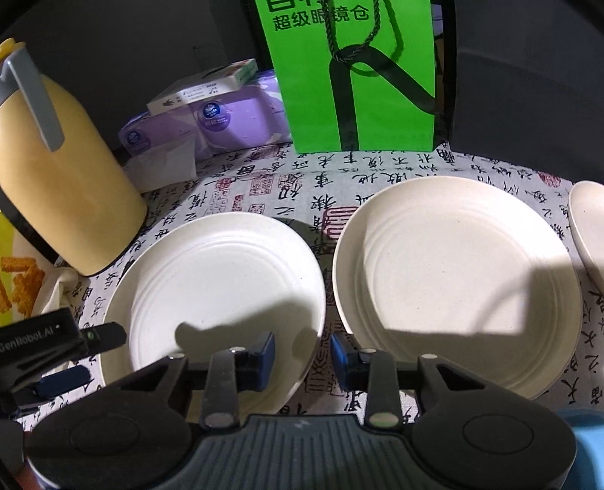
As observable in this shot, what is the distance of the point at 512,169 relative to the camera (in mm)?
255

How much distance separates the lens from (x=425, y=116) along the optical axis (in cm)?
26.4

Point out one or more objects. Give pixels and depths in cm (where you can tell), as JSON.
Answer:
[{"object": "jug", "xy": [64, 189]}, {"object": "counter", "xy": [264, 185], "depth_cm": 30.4}, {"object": "bag", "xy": [355, 75], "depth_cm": 24.5}]

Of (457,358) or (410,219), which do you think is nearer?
(457,358)

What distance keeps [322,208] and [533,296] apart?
0.213 metres

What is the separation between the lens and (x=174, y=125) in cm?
32.8

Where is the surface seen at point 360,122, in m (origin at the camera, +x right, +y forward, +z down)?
(0.068, 0.290, -0.176)

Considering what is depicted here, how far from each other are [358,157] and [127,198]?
0.293 m

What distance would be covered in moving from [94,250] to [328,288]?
0.927 feet

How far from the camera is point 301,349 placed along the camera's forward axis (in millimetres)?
178

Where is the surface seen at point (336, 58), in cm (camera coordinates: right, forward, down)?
(3.6, 23.1, -22.4)

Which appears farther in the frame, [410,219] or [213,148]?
[213,148]

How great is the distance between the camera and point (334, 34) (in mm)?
208

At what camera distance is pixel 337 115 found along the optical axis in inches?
11.40

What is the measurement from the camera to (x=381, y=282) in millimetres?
213

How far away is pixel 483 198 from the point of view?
21.4 centimetres

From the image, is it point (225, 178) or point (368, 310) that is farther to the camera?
point (225, 178)

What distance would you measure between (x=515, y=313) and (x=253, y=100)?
365mm
